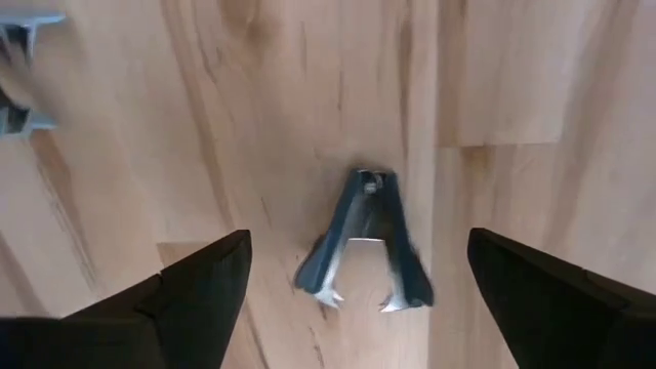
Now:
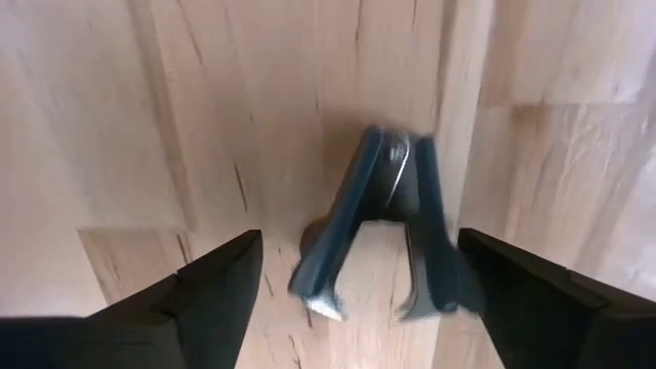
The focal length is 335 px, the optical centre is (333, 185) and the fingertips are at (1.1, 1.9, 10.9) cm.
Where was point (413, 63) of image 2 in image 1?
[383, 122]
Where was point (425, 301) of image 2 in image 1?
[400, 298]
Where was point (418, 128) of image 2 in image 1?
[393, 168]
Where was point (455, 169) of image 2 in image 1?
[424, 197]
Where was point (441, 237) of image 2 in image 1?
[407, 250]
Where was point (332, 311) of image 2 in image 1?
[334, 304]
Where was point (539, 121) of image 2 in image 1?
[486, 158]
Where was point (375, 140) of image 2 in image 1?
[356, 178]
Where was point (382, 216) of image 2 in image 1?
[365, 235]
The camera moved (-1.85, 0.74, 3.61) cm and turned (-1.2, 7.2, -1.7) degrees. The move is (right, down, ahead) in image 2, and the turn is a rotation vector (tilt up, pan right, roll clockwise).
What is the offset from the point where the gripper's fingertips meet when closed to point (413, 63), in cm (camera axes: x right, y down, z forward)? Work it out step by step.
Same point in image 1: (383, 122)
Lens distortion: small
Corrected for the turn = (383, 122) rotated by (1.2, -7.2, 1.7) degrees = (343, 116)
Parallax in x = 343 − 413 = -70 px
Pixels from centre = 343 − 333 = 10 px
Depth = (focal length × move right − pixels from centre × move ahead) / parallax = (335 × (-1.85) − 10 × 3.61) / (-70) = (-619.75 − 36.1) / (-70) = -655.85 / (-70) = 9.4 cm
Right of the camera = (x − centre x) × depth / focal length = (413 − 333) × 9.4 / 335 = 2.2 cm
Down from the camera = (y − centre y) × depth / focal length = (63 − 185) × 9.4 / 335 = -3.4 cm
From the fingertips = (right, down, depth) − fingertips = (2.2, -3.4, 9.4) − (1.1, 1.9, 10.9) = (1.1, -5.3, -1.5) cm
Between the fingers? no
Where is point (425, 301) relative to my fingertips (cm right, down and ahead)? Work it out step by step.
Same point in image 1: (400, 298)
Lens distortion: small
Corrected for the turn = (400, 298) rotated by (1.2, -7.2, 1.7) degrees = (354, 290)
Parallax in x = 354 − 425 = -71 px
Pixels from centre = 354 − 333 = 21 px
Depth = (focal length × move right − pixels from centre × move ahead) / parallax = (335 × (-1.85) − 21 × 3.61) / (-71) = (-619.75 − 75.81) / (-71) = -695.56 / (-71) = 9.8 cm
Right of the camera = (x − centre x) × depth / focal length = (425 − 333) × 9.8 / 335 = 2.7 cm
Down from the camera = (y − centre y) × depth / focal length = (301 − 185) × 9.8 / 335 = 3.4 cm
From the fingertips = (right, down, depth) − fingertips = (2.7, 3.4, 9.8) − (1.1, 1.9, 10.9) = (1.6, 1.5, -1.1) cm
Between the fingers? maybe
